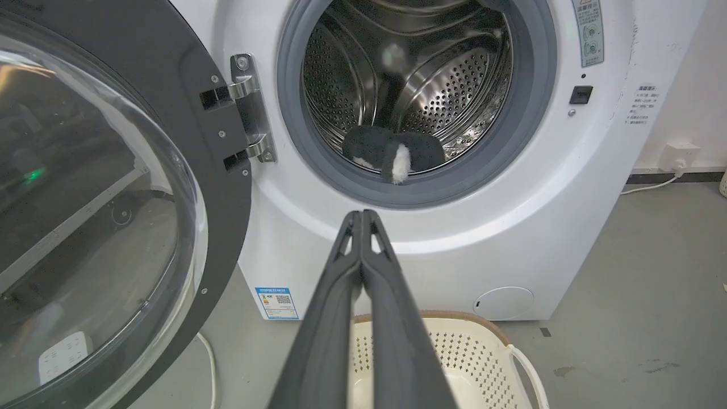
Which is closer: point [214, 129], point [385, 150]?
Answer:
point [214, 129]
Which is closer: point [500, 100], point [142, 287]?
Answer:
point [142, 287]
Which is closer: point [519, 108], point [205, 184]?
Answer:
point [205, 184]
